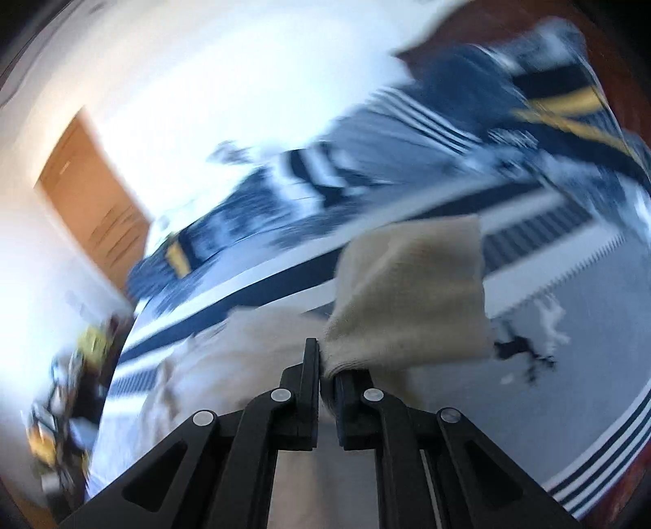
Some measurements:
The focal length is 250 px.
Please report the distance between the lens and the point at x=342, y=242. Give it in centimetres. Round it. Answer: It's about 60 centimetres away.
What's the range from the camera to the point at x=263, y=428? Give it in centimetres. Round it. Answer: Approximately 6 centimetres.
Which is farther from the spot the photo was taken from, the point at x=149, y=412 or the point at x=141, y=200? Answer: I'd go with the point at x=141, y=200.
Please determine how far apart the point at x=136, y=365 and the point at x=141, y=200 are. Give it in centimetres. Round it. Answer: Straight line: 160 centimetres.
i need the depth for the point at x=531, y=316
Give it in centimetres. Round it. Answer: Roughly 26 centimetres from the viewpoint.
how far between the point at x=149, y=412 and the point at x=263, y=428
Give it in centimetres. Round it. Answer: Roughly 60 centimetres in a straight line.
